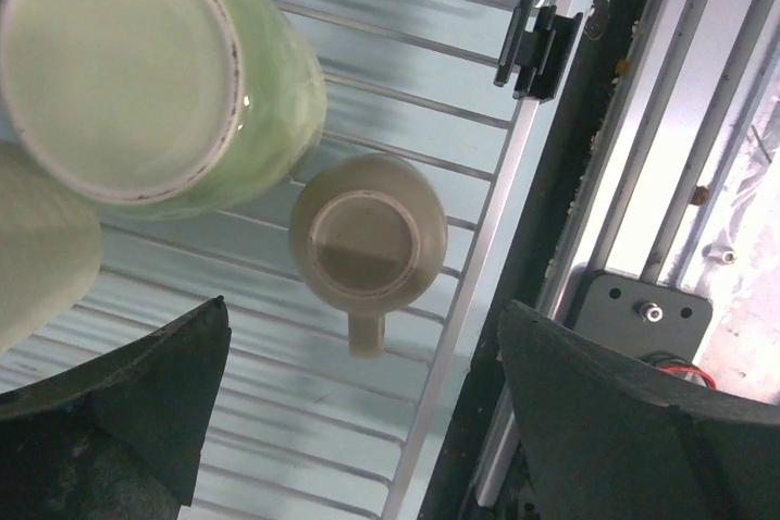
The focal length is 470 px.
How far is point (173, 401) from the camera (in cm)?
10.6
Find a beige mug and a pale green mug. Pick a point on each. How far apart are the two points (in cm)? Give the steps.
Beige mug: at (369, 223), depth: about 16.6 cm
Pale green mug: at (163, 90), depth: about 12.7 cm
Gap in the image plane: about 6.5 cm
Depth gap = 16.6 - 12.7 = 3.9 cm
Straight-line distance = sqrt(gap in the image plane^2 + depth gap^2) = sqrt(6.5^2 + 3.9^2) = 7.6 cm
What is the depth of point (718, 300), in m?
0.252
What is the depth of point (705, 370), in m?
0.261
